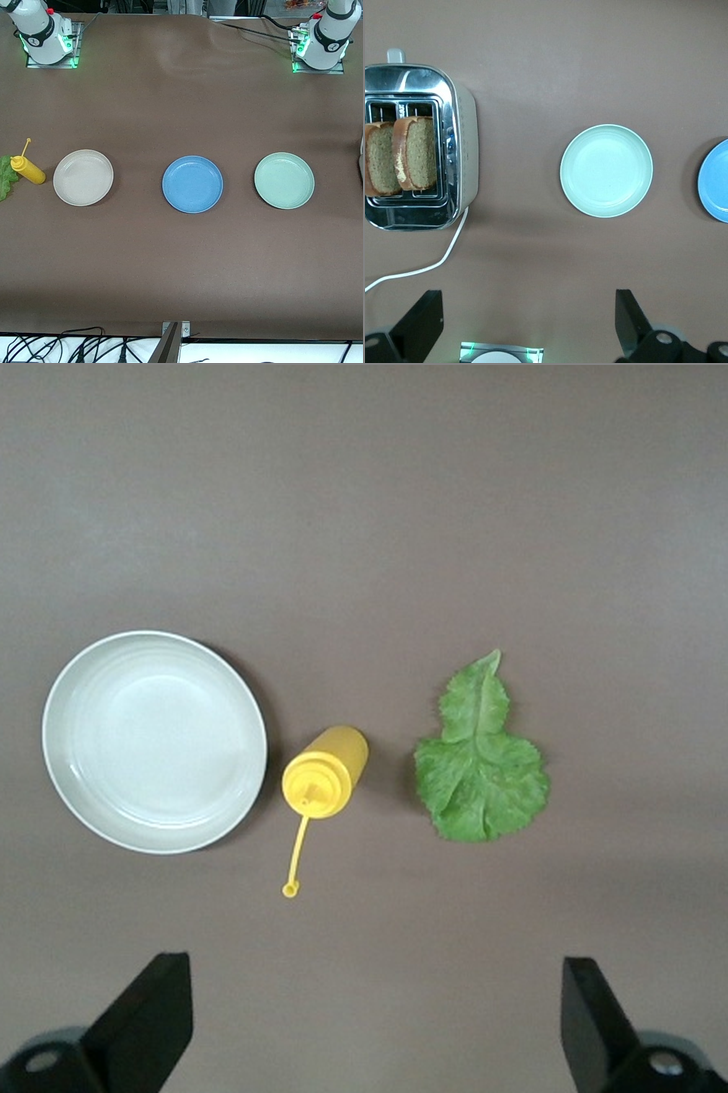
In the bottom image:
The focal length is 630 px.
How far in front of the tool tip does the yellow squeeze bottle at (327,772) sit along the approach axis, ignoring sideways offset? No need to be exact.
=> Still 26 cm.
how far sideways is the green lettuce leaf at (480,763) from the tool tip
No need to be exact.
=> 6 cm to the right or so.
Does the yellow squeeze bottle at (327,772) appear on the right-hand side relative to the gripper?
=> No
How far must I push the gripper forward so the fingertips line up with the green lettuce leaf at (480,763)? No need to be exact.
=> 39 cm from the fingertips.
